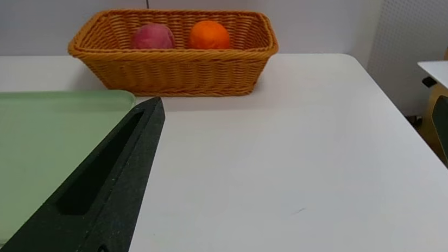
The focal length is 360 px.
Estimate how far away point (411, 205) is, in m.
0.38
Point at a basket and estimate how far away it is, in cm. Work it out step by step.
Pixel: (180, 70)
Endpoints: (69, 52), (276, 52)
Span in the image = 276 - 69 = 207 px
Physical span ≈ 27.2 cm
Distance from the camera = focal length × physical span / span in the image = 360 × 27.2 / 207 = 47.3 cm
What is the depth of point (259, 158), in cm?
43.4
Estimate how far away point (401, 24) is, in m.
1.57
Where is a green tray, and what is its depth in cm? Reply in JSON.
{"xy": [4, 143], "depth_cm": 42.4}
